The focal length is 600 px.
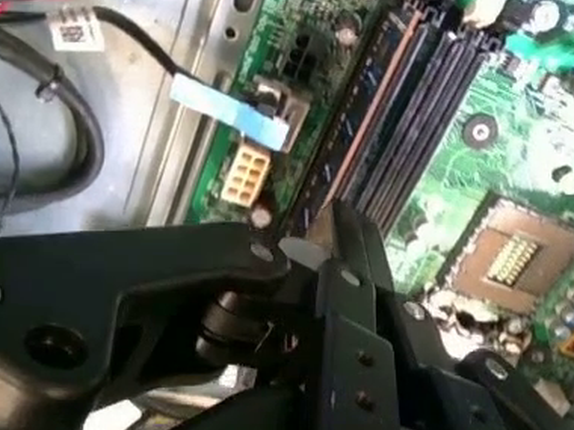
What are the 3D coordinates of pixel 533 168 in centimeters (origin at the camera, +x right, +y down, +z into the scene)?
(8.6, -1.6, 20.4)

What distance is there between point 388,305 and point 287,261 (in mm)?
22

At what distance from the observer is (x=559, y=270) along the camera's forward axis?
0.221 meters

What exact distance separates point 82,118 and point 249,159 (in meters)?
0.059

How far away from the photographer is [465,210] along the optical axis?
21.2 cm

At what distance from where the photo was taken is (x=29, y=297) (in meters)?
0.074

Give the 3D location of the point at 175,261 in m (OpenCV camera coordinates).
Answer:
(-0.017, 0.007, 0.095)

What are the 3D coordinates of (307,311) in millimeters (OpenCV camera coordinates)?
(4, 17, 107)

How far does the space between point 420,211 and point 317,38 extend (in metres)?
0.072

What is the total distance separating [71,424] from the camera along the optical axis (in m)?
0.068

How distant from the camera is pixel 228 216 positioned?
0.693 feet

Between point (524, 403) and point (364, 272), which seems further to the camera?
point (364, 272)

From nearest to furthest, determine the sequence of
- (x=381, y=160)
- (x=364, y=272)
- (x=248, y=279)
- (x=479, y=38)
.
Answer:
1. (x=248, y=279)
2. (x=364, y=272)
3. (x=479, y=38)
4. (x=381, y=160)

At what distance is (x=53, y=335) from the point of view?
72mm

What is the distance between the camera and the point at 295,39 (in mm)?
174

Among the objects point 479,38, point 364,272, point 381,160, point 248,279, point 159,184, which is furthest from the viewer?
point 159,184

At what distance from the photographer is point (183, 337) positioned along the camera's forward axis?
0.103m

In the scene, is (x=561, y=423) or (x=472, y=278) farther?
(x=472, y=278)

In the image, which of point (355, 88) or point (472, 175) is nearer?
point (355, 88)

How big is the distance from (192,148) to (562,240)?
13.8cm

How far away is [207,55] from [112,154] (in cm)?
5.2

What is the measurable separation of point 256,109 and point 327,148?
0.085ft

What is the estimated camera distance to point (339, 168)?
171mm
